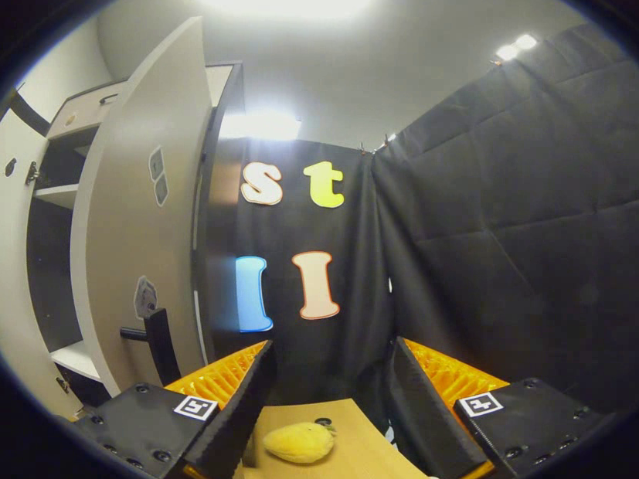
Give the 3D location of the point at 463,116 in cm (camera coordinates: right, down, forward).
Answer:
(48.8, -48.6, 64.0)

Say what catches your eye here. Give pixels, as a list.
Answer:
- tabletop (363, 473)
- dark handle (154, 341)

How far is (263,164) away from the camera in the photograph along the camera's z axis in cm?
102.2

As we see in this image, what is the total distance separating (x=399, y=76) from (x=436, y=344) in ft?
7.669

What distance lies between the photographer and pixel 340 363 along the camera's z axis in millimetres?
957

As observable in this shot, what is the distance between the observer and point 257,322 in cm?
79.2

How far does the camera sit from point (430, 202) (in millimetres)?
835

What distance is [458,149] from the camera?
685 millimetres

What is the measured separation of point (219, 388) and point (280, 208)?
3.176ft

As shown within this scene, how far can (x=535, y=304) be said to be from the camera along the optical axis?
39.9 cm

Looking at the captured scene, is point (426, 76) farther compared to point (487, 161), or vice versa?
point (426, 76)

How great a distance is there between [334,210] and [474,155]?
0.689 m

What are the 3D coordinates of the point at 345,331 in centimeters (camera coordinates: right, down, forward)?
(11.1, 45.3, 99.8)

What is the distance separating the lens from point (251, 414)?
85mm

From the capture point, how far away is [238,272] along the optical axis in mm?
799

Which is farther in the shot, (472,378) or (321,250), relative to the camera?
(321,250)

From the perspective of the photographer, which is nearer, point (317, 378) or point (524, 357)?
point (524, 357)

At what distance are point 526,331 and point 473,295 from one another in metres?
0.222
